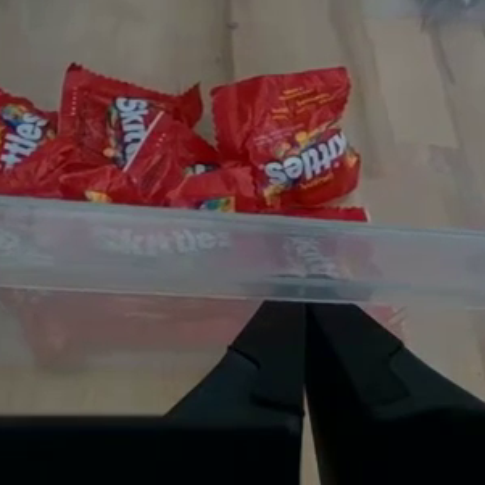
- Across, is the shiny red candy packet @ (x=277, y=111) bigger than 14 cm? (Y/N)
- N
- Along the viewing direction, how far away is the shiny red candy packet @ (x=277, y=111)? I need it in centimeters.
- I'd say 24 cm.
